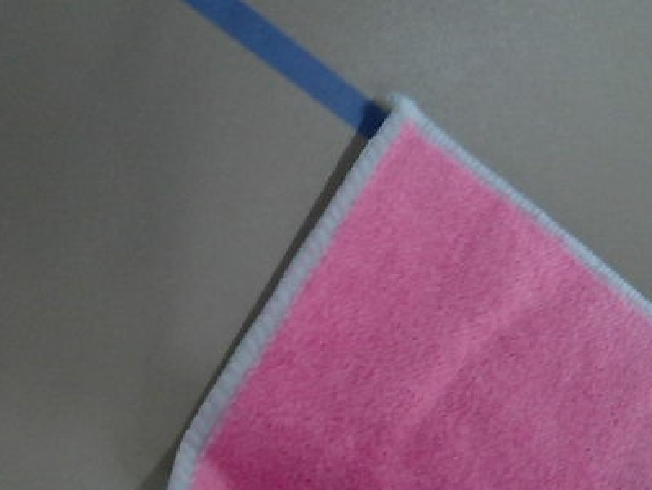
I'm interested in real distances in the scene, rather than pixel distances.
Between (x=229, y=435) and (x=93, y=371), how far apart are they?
0.043m

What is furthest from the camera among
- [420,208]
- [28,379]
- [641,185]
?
[641,185]

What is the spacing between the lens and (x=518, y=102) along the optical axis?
27.9 centimetres

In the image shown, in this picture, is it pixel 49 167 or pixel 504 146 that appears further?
pixel 504 146

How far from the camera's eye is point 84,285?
0.220m

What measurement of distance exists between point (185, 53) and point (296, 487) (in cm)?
13.1

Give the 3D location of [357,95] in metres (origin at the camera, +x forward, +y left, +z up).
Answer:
(0.254, -0.010, 0.047)

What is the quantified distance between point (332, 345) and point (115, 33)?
0.356 ft

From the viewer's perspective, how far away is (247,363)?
0.236 meters

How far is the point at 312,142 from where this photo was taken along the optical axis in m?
0.248

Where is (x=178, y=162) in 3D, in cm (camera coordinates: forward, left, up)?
(23.1, 4.2, 2.3)

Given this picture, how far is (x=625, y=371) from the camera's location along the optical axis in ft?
0.968

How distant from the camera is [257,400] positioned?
0.235 metres

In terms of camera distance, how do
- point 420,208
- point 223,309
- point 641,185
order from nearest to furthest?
1. point 223,309
2. point 420,208
3. point 641,185

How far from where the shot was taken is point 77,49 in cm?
22.1

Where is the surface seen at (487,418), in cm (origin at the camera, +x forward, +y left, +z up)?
(26.7, -5.5, -5.9)

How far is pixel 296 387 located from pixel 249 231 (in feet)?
0.161

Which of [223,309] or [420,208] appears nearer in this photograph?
[223,309]

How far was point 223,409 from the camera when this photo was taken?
0.232 m

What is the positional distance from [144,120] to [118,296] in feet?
0.163

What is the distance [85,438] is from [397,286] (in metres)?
0.104

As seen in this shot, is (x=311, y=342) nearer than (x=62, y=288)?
No

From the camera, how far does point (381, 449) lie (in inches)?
9.76
